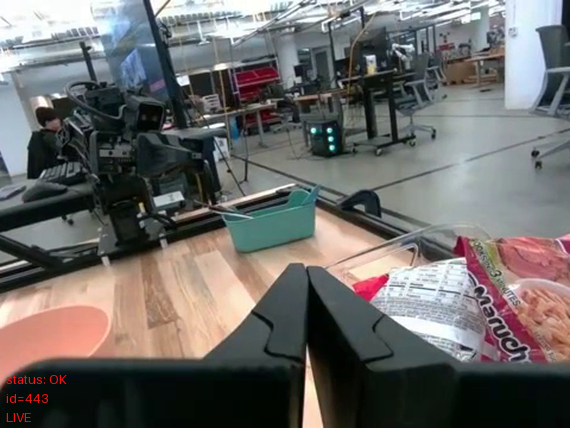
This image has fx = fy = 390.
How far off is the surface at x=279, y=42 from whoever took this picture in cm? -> 530 cm
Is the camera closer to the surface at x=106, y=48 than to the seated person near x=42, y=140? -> yes
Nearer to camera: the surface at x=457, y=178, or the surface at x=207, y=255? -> the surface at x=207, y=255
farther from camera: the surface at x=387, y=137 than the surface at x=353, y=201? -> yes
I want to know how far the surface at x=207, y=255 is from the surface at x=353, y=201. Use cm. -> 28 cm
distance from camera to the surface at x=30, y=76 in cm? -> 465 cm
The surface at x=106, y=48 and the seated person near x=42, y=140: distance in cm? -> 252 cm
